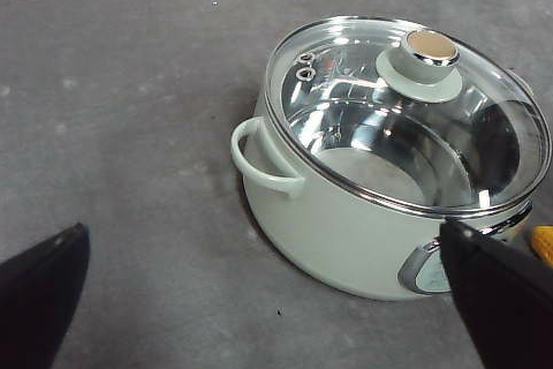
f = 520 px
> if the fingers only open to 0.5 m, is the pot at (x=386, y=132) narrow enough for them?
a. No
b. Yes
b
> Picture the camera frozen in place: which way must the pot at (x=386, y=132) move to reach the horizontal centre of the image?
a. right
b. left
b
